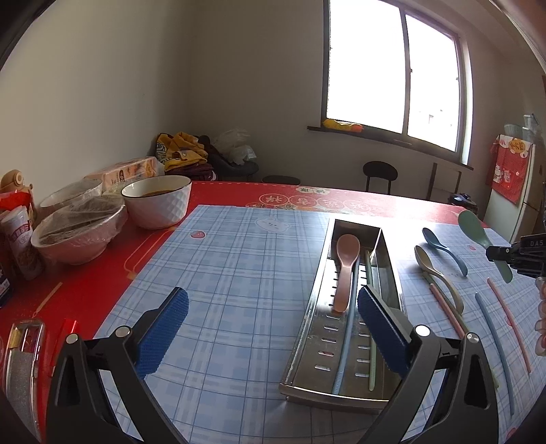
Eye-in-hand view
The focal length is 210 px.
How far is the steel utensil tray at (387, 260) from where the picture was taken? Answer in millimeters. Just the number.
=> 240
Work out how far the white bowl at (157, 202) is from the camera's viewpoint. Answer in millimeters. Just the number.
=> 315
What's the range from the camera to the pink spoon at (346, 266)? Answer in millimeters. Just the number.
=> 265
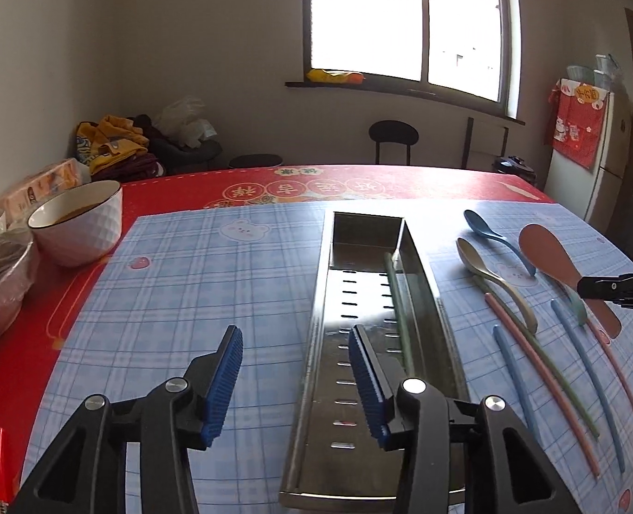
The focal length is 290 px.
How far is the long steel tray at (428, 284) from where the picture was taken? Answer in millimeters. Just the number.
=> 216
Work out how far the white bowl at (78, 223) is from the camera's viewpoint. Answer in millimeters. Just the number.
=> 234
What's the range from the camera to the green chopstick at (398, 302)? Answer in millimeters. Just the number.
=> 248
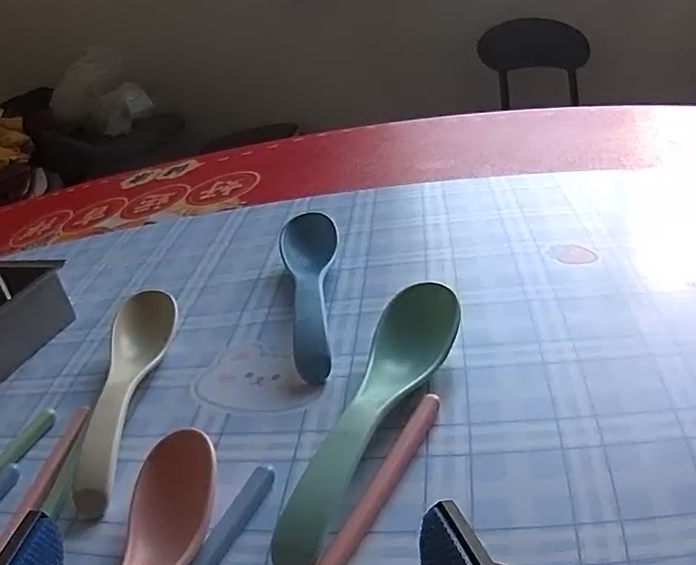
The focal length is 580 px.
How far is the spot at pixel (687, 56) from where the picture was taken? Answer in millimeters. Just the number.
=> 1151
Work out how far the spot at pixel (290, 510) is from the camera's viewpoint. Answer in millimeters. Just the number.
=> 174
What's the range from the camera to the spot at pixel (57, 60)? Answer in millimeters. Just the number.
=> 1290
